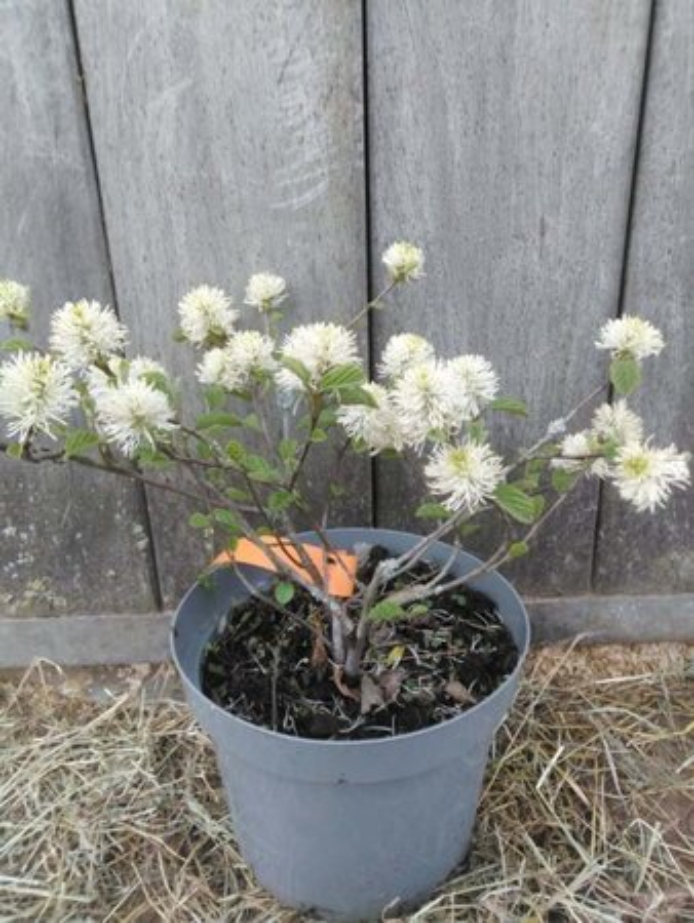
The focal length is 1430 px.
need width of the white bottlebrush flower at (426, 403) 4.2 centimetres
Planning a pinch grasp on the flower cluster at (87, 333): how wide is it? 4.4 centimetres
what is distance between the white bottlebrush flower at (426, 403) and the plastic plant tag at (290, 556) 21.2 centimetres
